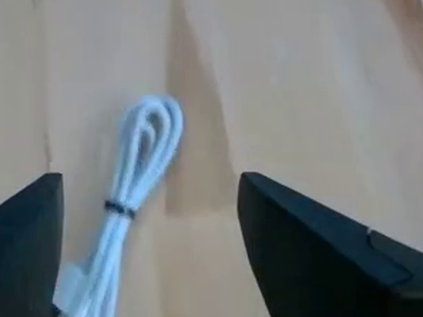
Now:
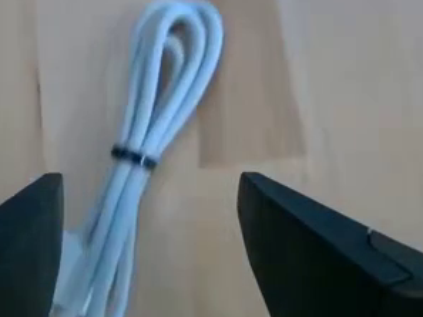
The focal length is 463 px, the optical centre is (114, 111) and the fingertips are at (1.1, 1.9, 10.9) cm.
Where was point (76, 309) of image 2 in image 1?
[77, 316]
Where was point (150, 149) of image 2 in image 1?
[131, 203]
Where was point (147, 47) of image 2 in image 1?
[130, 129]
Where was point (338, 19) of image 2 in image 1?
[262, 114]
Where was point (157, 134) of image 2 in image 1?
[136, 191]
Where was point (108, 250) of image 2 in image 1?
[102, 273]
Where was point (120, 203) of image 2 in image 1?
[110, 241]
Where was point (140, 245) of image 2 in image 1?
[123, 271]
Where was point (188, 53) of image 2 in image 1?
[158, 134]
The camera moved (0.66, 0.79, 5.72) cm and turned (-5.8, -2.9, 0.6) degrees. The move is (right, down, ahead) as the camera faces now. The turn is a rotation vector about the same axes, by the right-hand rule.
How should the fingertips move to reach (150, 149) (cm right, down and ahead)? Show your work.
In image 1: (131, 203)
Lens distortion: small
With the camera's turn undone = (131, 203) rotated by (5.8, 2.9, -0.6) degrees = (155, 155)
Disparity in y = 155 − 149 = 6 px, too small to triangulate
Estimated depth ≈ 13.6 cm
Right of the camera = (x − centre x) × depth ÷ focal length = (150 − 114) × 13.6 ÷ 463 = 1.1 cm
Down from the camera = (y − centre y) × depth ÷ focal length = (149 − 111) × 13.6 ÷ 463 = 1.1 cm
Offset = (right, down, depth) − fingertips = (1.1, 1.1, 13.6) − (1.1, 1.9, 10.9) = (0.0, -0.8, 2.7) cm
Between the fingers? no
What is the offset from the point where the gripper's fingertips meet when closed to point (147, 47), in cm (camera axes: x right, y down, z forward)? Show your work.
In image 1: (130, 129)
Lens distortion: small
With the camera's turn undone = (130, 129) rotated by (5.8, 2.9, -0.6) degrees = (154, 82)
Disparity in y = 82 − 47 = 35 px
Pixels from centre = 82 − 111 = -29 px
Depth = (focal length × move down − pixels from centre × move ahead) ÷ disparity = (463 × 0.79 − (-29) × 5.72) ÷ 35 = (365.77 − (-165.88)) ÷ 35 = 531.65 ÷ 35 = 15.2 cm
Right of the camera = (x − centre x) × depth ÷ focal length = (147 − 114) × 15.2 ÷ 463 = 1.1 cm
Down from the camera = (y − centre y) × depth ÷ focal length = (47 − 111) × 15.2 ÷ 463 = -2.1 cm
Offset = (right, down, depth) − fingertips = (1.1, -2.1, 15.2) − (1.1, 1.9, 10.9) = (0.0, -4.0, 4.3) cm
Between the fingers? no
